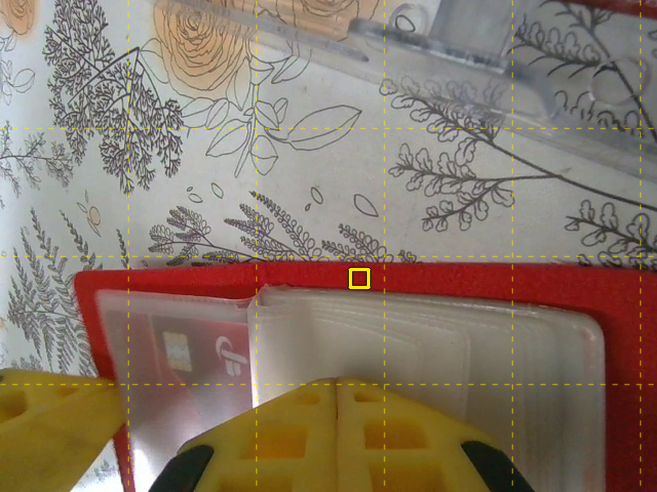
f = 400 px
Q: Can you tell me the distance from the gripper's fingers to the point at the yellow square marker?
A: 0.029 m.
